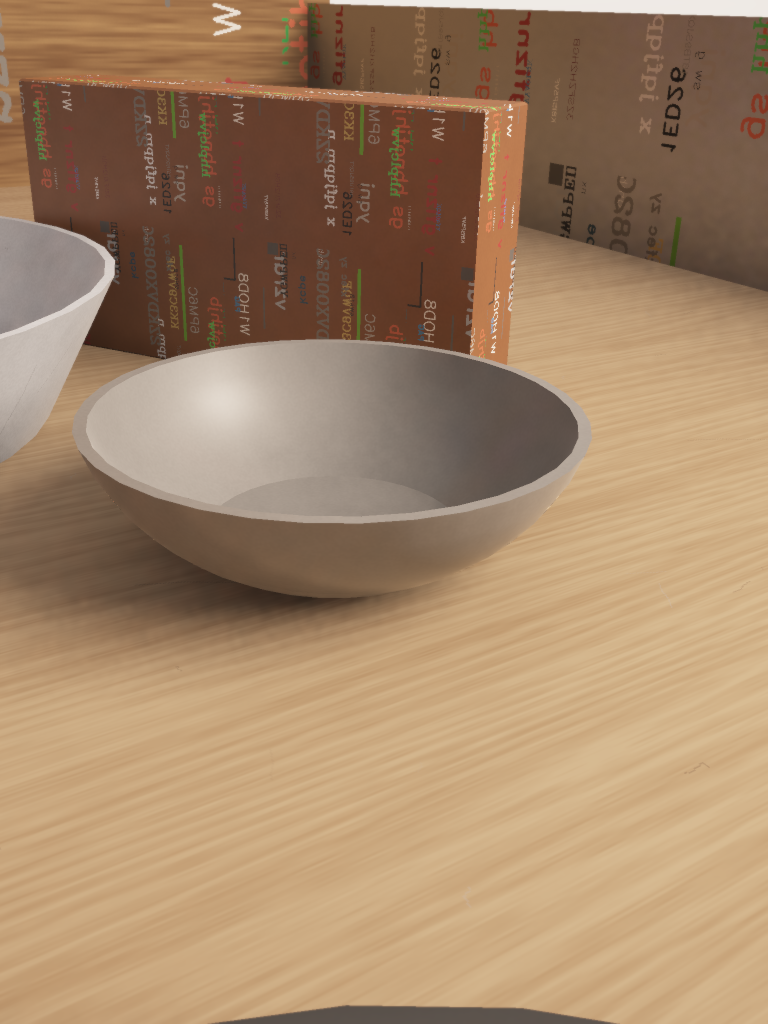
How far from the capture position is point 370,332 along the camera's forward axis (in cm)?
35.5

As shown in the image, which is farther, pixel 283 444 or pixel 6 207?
pixel 6 207

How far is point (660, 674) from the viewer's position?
8.54 inches

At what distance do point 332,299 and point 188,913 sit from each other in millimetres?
238

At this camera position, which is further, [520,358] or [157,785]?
[520,358]

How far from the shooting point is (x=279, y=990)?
145 mm

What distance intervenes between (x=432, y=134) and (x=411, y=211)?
2.4 cm

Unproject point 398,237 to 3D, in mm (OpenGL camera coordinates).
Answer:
(5, 87, -337)

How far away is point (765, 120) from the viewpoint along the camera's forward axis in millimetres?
501

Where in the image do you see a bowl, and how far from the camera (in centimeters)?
(331, 460), 29.6 centimeters

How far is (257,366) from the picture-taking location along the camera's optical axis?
0.30 metres

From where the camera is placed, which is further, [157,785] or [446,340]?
[446,340]

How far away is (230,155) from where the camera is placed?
1.155 ft

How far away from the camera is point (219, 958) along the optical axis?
150 mm

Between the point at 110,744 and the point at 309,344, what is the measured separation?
14.5 cm

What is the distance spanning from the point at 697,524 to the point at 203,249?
195 mm

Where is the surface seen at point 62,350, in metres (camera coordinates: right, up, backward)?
(-0.090, 0.045, -0.298)

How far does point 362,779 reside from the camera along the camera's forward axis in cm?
18.5
